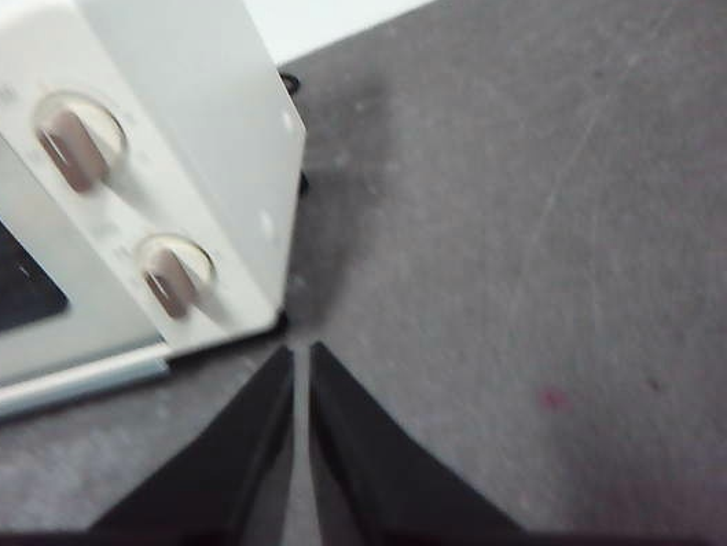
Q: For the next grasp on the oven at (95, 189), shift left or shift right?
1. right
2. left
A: 2
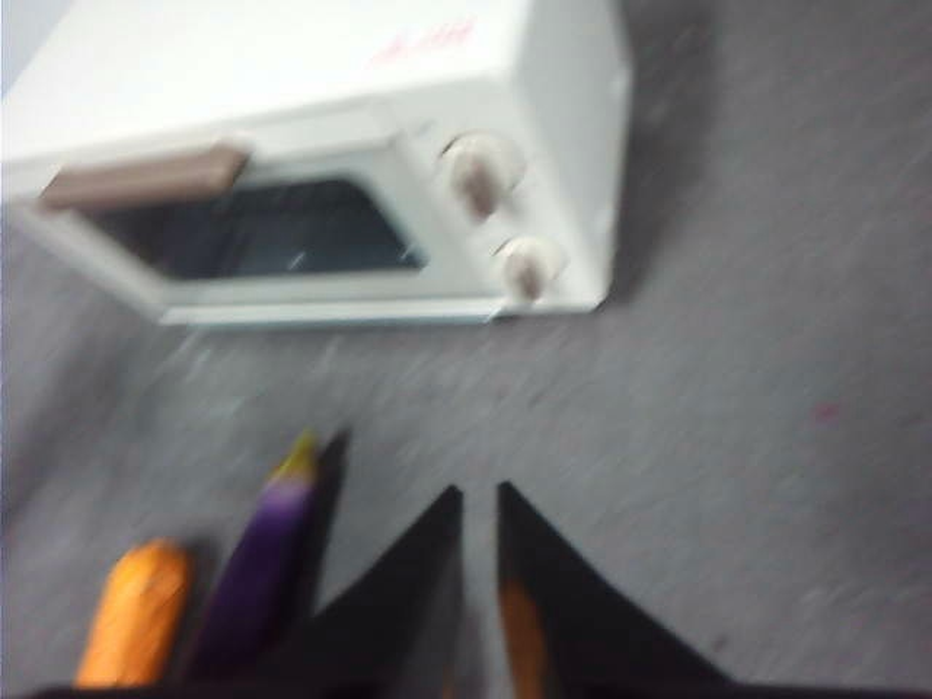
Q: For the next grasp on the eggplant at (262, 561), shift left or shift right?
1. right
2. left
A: 2
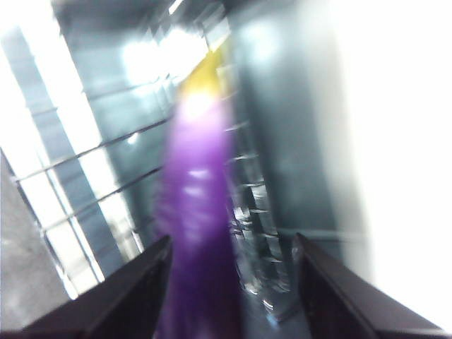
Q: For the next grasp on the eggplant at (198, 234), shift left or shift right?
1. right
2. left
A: 2
